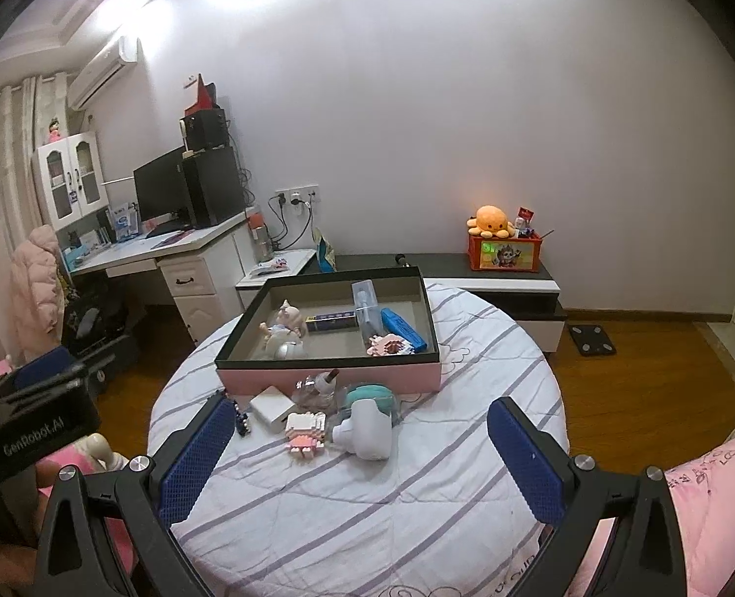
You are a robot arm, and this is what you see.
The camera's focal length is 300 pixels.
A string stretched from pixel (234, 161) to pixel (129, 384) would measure 1.47 m.
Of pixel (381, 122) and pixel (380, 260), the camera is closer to pixel (381, 122).
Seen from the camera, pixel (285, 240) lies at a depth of 1.61 m.
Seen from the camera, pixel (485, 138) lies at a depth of 1.19 m.
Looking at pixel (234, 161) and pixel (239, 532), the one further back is pixel (234, 161).
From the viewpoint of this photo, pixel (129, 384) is 1.39 m away.
